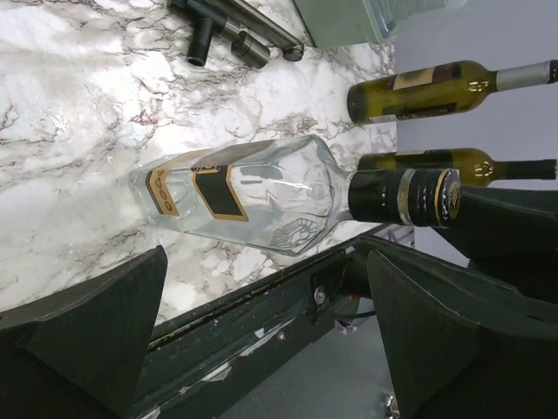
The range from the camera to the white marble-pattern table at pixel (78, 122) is 0.289 m.
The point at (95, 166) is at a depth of 0.302 m.
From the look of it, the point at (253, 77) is 0.433 m from the camera.
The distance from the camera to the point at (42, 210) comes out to 0.273 m.
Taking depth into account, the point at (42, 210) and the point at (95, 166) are 0.056 m apart.
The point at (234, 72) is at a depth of 0.411 m.
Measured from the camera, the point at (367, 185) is 0.177 m away.
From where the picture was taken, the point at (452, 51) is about 0.692 m away.
